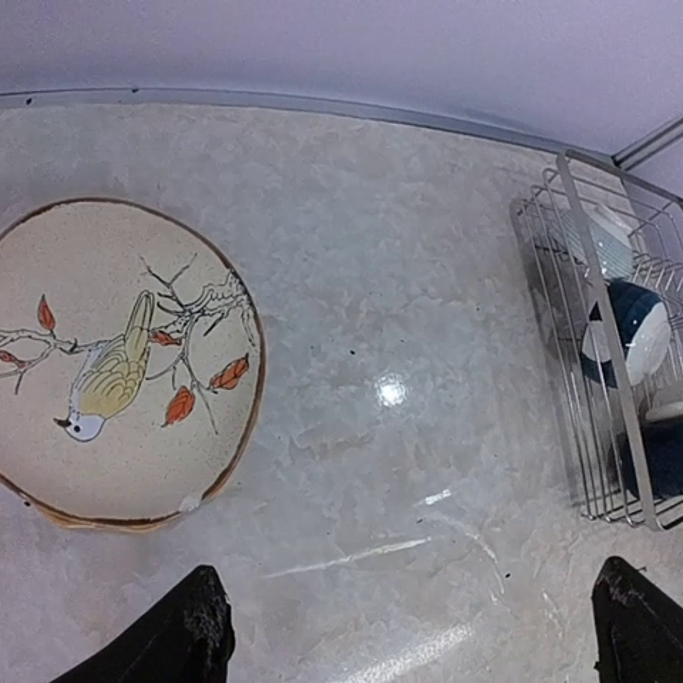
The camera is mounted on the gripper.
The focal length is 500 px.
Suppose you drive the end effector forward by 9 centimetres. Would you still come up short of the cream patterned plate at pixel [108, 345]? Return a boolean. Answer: True
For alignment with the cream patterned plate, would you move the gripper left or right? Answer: Left.
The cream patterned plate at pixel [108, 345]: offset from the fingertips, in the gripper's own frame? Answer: Left 17.5 centimetres, down 3.1 centimetres, forward 17.6 centimetres.
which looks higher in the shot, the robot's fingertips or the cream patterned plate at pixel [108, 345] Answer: The cream patterned plate at pixel [108, 345].
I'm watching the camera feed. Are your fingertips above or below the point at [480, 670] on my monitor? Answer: Above.
